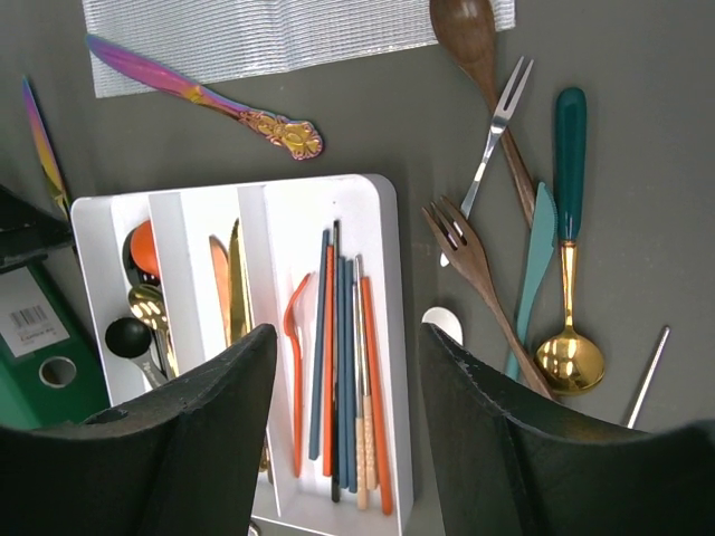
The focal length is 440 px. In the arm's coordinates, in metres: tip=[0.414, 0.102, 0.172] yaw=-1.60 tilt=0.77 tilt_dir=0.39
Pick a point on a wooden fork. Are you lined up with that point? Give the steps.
Wooden fork: pixel (480, 279)
Going straight down, the gripper lands at: (434, 264)
Error right in the image ~ 0.031 m
Error up in the image ~ -0.006 m
Image right, in the arm's axes = (cos(yaw), sin(yaw)) = (cos(-1.60), sin(-1.60)) = (-0.029, -1.000)
Image up, in the arm's axes = (-sin(yaw), cos(yaw)) = (1.000, -0.029)
Move = error right * image right + error up * image up = 0.031 * (-0.029, -1.000) + (-0.006) * (1.000, -0.029) = (-0.007, -0.031) m
New position = tip + move = (0.414, 0.102) + (-0.007, -0.031) = (0.407, 0.071) m
Distance to move = sqrt((-0.007)**2 + (-0.031)**2) = 0.032 m
Lined up (within 0.02 m)? 0.032 >= 0.02, so no
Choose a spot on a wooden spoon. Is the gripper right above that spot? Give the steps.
Wooden spoon: pixel (475, 56)
Going straight down, the gripper lands at: (434, 264)
Error right in the image ~ 0.021 m
Error up in the image ~ 0.123 m
Image right, in the arm's axes = (cos(yaw), sin(yaw)) = (cos(-1.60), sin(-1.60)) = (-0.029, -1.000)
Image up, in the arm's axes = (-sin(yaw), cos(yaw)) = (1.000, -0.029)
Move = error right * image right + error up * image up = 0.021 * (-0.029, -1.000) + 0.123 * (1.000, -0.029) = (0.122, -0.025) m
New position = tip + move = (0.414, 0.102) + (0.122, -0.025) = (0.536, 0.077) m
Distance to move = sqrt(0.122**2 + (-0.025)**2) = 0.125 m
Lined up (within 0.02 m)? 0.125 >= 0.02, so no
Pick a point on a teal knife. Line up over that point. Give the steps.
Teal knife: pixel (534, 262)
Going straight down, the gripper lands at: (434, 264)
Error right in the image ~ 0.062 m
Error up in the image ~ 0.006 m
Image right, in the arm's axes = (cos(yaw), sin(yaw)) = (cos(-1.60), sin(-1.60)) = (-0.029, -1.000)
Image up, in the arm's axes = (-sin(yaw), cos(yaw)) = (1.000, -0.029)
Move = error right * image right + error up * image up = 0.062 * (-0.029, -1.000) + 0.006 * (1.000, -0.029) = (0.004, -0.062) m
New position = tip + move = (0.414, 0.102) + (0.004, -0.062) = (0.418, 0.040) m
Distance to move = sqrt(0.004**2 + (-0.062)**2) = 0.062 m
Lined up to begin with (within 0.02 m)? 0.062 >= 0.02, so no
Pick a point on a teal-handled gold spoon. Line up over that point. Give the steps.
Teal-handled gold spoon: pixel (568, 268)
Going straight down, the gripper lands at: (434, 264)
Error right in the image ~ 0.080 m
Error up in the image ~ 0.004 m
Image right, in the arm's axes = (cos(yaw), sin(yaw)) = (cos(-1.60), sin(-1.60)) = (-0.029, -1.000)
Image up, in the arm's axes = (-sin(yaw), cos(yaw)) = (1.000, -0.029)
Move = error right * image right + error up * image up = 0.080 * (-0.029, -1.000) + 0.004 * (1.000, -0.029) = (0.002, -0.080) m
New position = tip + move = (0.414, 0.102) + (0.002, -0.080) = (0.416, 0.022) m
Distance to move = sqrt(0.002**2 + (-0.080)**2) = 0.080 m
Lined up to begin with (within 0.02 m)? 0.080 >= 0.02, so no
